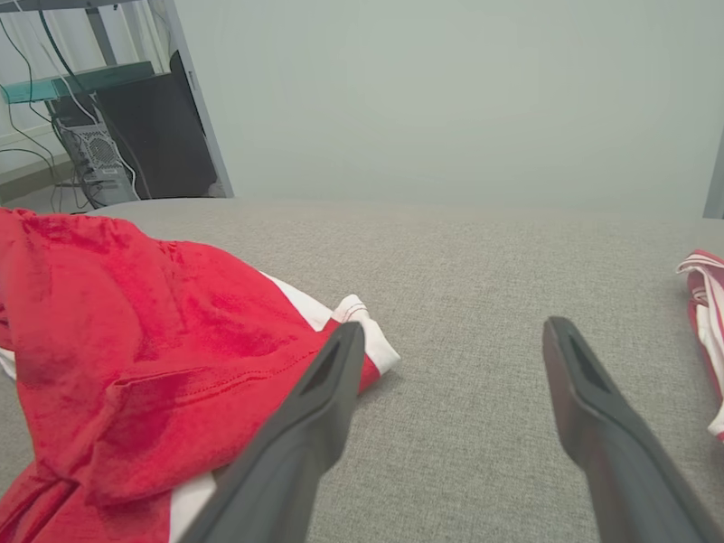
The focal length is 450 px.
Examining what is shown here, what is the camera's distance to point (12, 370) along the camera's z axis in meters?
0.349

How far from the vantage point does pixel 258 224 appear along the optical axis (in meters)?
0.532

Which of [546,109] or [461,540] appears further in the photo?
[546,109]

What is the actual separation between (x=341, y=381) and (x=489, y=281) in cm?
27.1

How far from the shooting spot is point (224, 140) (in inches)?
40.93

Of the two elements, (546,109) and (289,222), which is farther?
(546,109)

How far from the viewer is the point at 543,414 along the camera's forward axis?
220 mm

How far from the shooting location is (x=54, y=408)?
0.837 ft

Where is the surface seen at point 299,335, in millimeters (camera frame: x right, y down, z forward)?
(-38, 41, 292)

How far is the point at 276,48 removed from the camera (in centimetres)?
87.7

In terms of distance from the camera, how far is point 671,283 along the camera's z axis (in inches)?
11.82

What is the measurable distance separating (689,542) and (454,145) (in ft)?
2.662

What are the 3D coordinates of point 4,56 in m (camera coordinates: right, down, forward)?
(-1.781, -1.081, 2.578)

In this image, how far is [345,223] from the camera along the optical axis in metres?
0.495

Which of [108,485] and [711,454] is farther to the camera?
[108,485]

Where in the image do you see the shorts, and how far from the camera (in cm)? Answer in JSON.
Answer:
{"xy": [123, 340], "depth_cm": 27.6}

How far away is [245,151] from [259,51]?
0.695 feet

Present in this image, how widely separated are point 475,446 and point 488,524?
0.038 m
